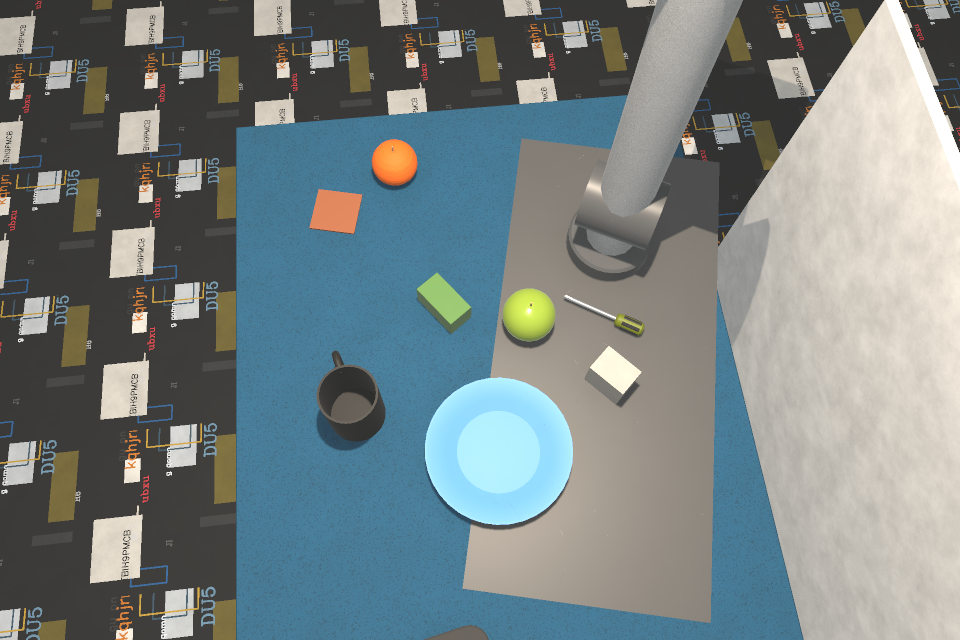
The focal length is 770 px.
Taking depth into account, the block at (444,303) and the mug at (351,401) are 18.9 cm apart.
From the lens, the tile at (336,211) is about 119.2 cm away.
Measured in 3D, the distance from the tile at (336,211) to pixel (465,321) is 26.9 cm.
